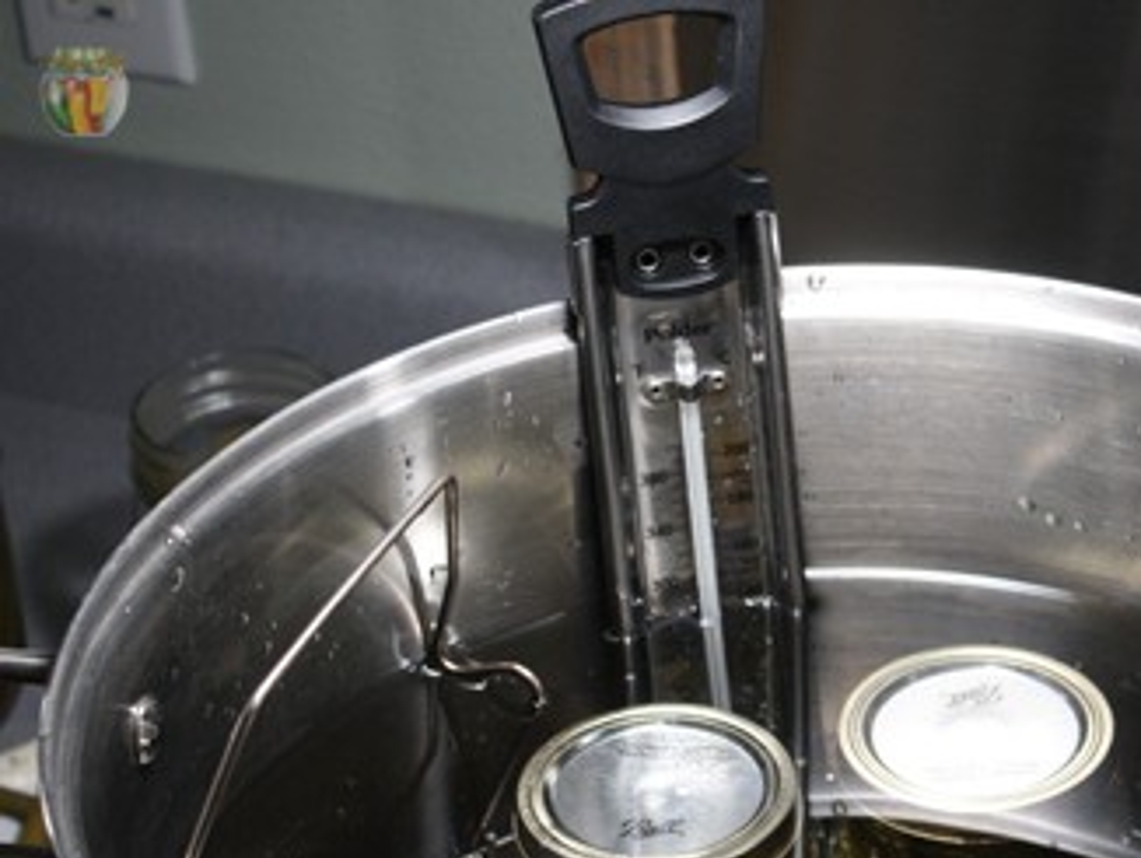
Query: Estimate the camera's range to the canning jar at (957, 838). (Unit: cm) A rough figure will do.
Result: I'd estimate 107 cm.
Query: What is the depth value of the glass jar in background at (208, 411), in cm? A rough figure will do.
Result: Maybe 128 cm.
